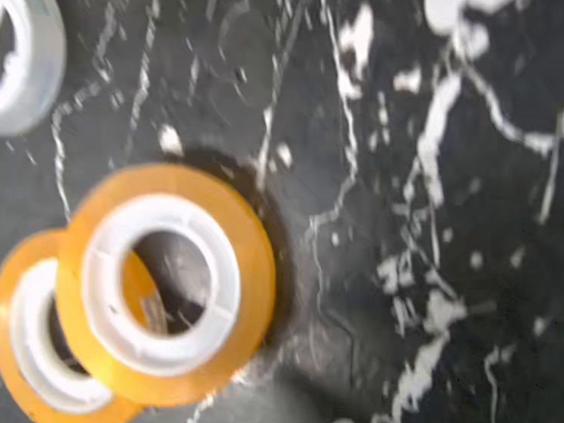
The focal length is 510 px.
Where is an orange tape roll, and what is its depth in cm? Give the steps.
Pixel: (166, 371)
Endpoints: (57, 285), (274, 285)
Apparent span = 274 − 57 = 217 px
Physical span ≈ 5.4 cm
Depth = focal length × physical span ÷ apparent span = 510 × 5.4 ÷ 217 = 12.7 cm
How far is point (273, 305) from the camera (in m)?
0.13
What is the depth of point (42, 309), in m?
0.15
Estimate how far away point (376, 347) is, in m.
0.12
